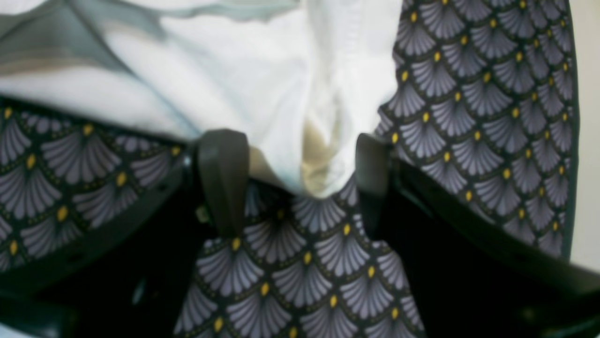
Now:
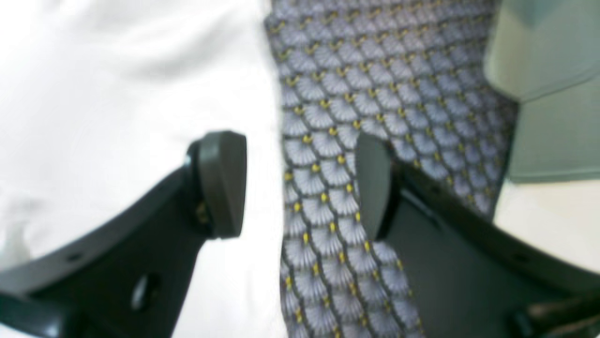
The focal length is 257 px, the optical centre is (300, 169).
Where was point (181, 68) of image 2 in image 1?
out of view
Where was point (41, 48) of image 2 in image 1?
out of view
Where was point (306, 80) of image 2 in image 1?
out of view
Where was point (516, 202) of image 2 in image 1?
out of view
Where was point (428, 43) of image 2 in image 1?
out of view
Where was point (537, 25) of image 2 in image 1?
out of view
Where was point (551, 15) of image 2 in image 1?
out of view
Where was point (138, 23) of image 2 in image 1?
out of view
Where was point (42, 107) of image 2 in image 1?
out of view
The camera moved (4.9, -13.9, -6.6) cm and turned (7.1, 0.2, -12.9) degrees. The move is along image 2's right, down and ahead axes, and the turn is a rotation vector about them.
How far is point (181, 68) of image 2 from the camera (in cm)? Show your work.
Match in image 1: out of view, so can't triangulate
Depth ≈ 22.3 cm
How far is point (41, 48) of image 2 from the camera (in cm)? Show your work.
Match in image 1: out of view, so can't triangulate
Depth ≈ 19.7 cm
